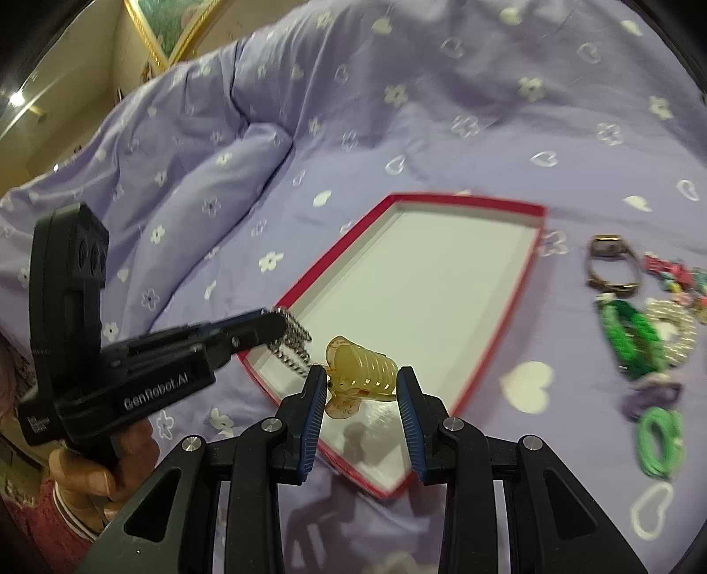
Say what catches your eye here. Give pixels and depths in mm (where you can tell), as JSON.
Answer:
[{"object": "red tray", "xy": [481, 362], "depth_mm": 155}, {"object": "green hair tie", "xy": [660, 441]}, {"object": "watch", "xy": [612, 264]}, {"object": "pearl bracelet", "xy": [674, 326]}, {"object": "green braided band", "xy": [632, 335]}]

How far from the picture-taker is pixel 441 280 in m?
0.249

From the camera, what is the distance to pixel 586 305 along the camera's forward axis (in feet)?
0.532

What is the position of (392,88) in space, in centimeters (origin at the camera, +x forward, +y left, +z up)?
(37.5, -6.0, 38.6)

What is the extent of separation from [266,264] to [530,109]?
19.25 inches

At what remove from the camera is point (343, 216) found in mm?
395

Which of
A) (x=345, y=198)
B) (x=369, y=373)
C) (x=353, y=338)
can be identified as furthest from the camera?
(x=345, y=198)

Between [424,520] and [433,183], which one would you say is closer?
[424,520]

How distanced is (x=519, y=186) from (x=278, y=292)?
339mm

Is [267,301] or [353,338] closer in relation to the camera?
[353,338]

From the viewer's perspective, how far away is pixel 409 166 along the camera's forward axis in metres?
0.388

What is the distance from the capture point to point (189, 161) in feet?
1.967

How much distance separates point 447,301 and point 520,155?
257 millimetres

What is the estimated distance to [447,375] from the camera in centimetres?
18.5

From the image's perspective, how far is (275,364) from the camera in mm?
265

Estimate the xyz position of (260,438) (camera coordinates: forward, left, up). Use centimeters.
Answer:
(7.1, 3.0, -4.1)

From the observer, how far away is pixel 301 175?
0.551 m

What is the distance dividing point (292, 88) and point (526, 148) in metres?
0.534
